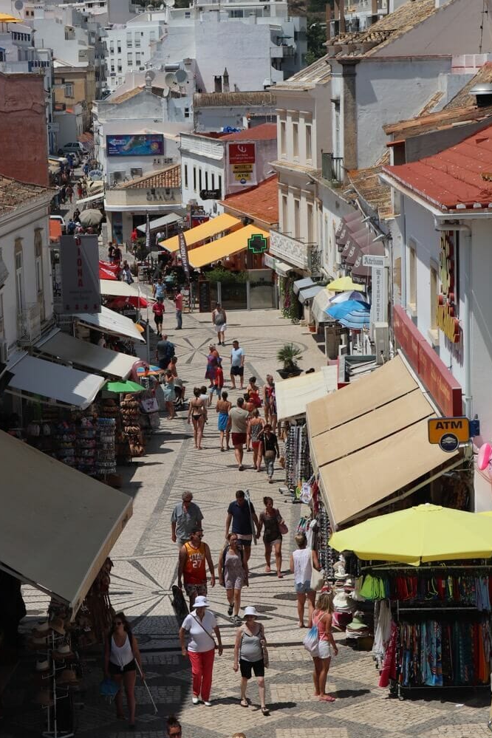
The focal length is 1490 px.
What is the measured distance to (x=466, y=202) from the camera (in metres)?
16.6

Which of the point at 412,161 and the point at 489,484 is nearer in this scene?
the point at 489,484

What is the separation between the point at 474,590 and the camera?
15.5 m

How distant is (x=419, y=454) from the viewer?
18523 mm

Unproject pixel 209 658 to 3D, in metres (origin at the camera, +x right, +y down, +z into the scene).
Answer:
(-0.38, 3.00, 15.37)

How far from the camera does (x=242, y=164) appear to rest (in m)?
59.4

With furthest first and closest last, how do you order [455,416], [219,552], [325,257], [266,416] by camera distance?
[325,257]
[266,416]
[219,552]
[455,416]

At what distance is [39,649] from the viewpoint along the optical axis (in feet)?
49.6

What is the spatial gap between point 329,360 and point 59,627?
22.5m

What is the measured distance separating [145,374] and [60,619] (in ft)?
58.5

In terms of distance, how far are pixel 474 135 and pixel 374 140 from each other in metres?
18.0

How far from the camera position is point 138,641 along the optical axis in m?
17.9

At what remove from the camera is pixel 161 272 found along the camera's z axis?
57.8 m

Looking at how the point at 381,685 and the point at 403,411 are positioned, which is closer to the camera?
the point at 381,685

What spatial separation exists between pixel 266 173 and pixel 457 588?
1811 inches

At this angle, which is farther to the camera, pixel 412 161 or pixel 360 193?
pixel 360 193

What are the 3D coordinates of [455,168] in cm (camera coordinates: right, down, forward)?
(277, -265, 1966)

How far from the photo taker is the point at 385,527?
639 inches

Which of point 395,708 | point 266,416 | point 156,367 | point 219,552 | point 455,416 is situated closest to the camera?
point 395,708

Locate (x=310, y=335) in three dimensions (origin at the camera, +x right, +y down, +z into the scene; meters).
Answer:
(1.93, -1.01, 44.30)

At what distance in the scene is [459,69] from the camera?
36.1m

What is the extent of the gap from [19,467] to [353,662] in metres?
4.51

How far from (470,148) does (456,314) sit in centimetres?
314
